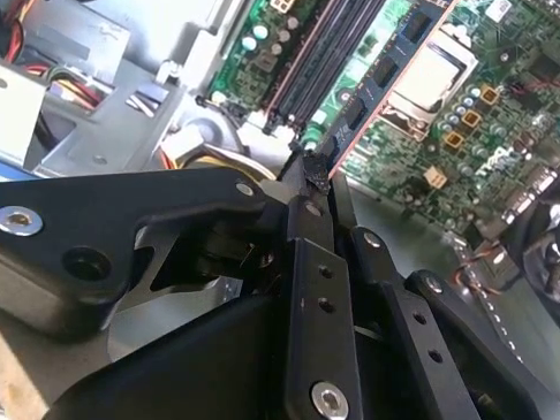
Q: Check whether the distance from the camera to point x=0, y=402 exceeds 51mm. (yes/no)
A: yes
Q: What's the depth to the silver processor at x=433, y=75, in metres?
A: 0.292
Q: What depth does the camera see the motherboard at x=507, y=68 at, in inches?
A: 11.6
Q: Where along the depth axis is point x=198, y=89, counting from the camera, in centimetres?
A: 30.9
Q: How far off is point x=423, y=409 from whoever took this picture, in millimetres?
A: 69
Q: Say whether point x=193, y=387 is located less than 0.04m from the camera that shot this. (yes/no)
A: no
